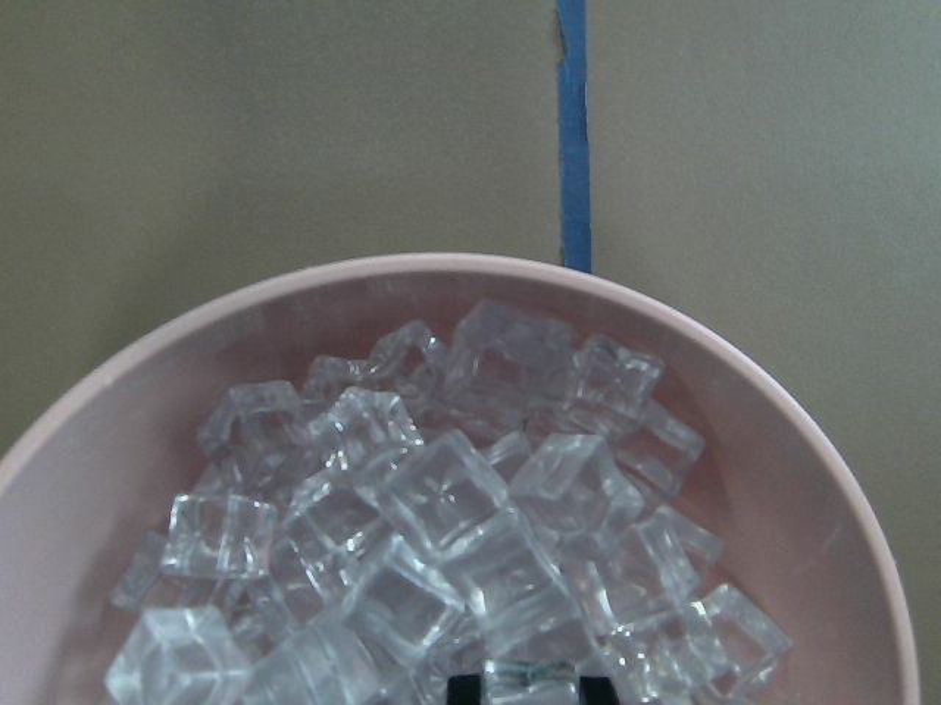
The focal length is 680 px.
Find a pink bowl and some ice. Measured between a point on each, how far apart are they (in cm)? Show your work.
Pink bowl: pixel (93, 476), depth: about 14.4 cm
Ice: pixel (181, 657), depth: about 15.0 cm
Difference in the image plane: about 4.4 cm
Depth difference = 15.0 - 14.4 = 0.6 cm
Distance = sqrt(difference in the image plane^2 + depth difference^2) = sqrt(4.4^2 + 0.6^2) = 4.4 cm
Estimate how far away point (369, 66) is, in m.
0.219
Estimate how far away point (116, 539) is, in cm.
17.2
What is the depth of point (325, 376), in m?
0.181
